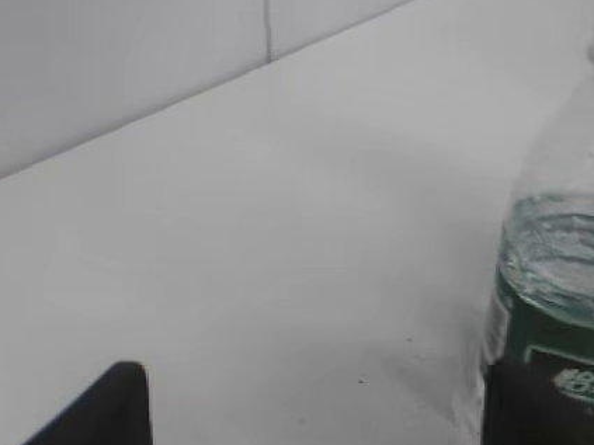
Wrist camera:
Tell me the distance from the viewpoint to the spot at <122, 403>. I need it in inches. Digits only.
4.1
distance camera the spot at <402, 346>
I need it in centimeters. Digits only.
30.5
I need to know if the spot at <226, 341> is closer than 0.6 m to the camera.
Yes.
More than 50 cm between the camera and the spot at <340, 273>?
No.
